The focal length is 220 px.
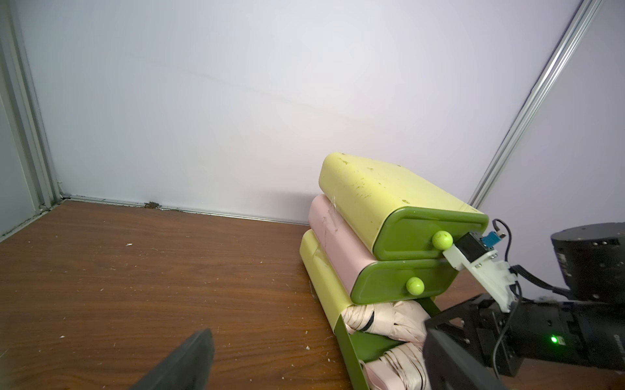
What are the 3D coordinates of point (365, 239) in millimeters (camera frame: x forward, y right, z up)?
(275, 66, -33)

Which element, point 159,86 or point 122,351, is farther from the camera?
point 159,86

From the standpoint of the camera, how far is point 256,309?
1.137 ft

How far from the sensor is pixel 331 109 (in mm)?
549

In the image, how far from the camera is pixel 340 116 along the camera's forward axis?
562 millimetres

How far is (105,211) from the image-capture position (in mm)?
454

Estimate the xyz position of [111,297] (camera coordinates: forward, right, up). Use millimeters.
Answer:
(302, -278, -110)

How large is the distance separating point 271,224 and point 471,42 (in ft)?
2.207

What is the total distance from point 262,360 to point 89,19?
603 mm

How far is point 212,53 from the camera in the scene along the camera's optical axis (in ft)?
1.456

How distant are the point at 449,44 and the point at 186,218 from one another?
753 mm

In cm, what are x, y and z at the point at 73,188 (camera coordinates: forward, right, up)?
(49.2, -53.7, 4.9)

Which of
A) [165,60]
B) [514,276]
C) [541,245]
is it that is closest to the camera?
[514,276]

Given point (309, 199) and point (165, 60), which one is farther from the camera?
point (309, 199)

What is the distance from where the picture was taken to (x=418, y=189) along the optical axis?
1.036ft

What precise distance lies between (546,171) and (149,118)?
1.017 m

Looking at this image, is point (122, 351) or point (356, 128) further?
point (356, 128)

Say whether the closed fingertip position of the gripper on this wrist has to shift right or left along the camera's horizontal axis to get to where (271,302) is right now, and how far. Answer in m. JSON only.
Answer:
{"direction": "left", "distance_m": 0.069}

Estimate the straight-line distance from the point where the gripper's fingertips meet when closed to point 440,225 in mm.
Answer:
241

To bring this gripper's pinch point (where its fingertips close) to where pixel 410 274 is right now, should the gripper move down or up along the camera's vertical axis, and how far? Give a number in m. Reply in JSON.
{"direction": "down", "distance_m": 0.030}

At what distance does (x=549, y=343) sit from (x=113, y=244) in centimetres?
61.1

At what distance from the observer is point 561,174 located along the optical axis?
1.919 feet

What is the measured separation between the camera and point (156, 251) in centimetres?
39.8

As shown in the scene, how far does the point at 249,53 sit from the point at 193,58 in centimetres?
11.1

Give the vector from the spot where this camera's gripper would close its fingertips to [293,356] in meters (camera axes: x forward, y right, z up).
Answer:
(0.202, -0.026, -0.133)

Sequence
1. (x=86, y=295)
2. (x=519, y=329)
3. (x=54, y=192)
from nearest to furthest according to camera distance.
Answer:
1. (x=519, y=329)
2. (x=86, y=295)
3. (x=54, y=192)

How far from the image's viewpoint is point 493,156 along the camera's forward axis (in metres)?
0.740
